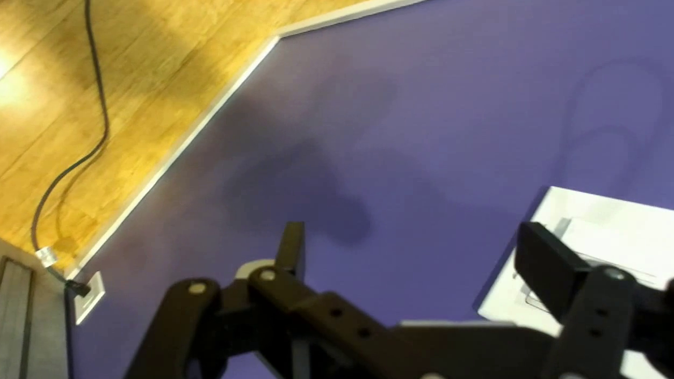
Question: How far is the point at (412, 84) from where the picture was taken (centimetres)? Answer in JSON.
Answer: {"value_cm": 59.1}

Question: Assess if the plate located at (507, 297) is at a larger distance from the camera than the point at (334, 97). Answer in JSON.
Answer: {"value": false}

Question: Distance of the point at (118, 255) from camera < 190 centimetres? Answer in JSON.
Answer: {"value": true}

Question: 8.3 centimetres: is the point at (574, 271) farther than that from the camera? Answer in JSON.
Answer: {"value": true}

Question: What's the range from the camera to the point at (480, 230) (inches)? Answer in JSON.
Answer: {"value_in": 14.1}

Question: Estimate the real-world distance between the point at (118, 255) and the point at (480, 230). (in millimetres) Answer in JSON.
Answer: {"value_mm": 914}

